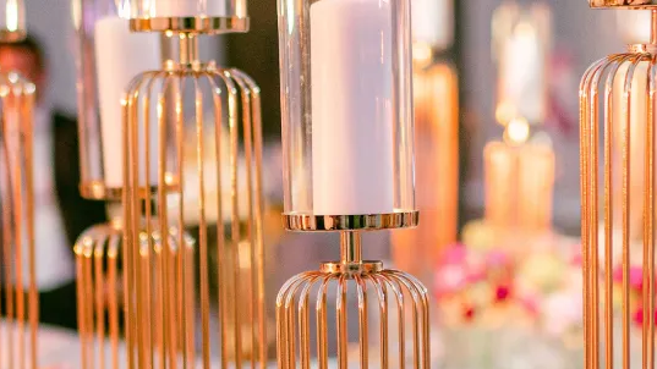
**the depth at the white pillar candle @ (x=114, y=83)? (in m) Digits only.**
2.14

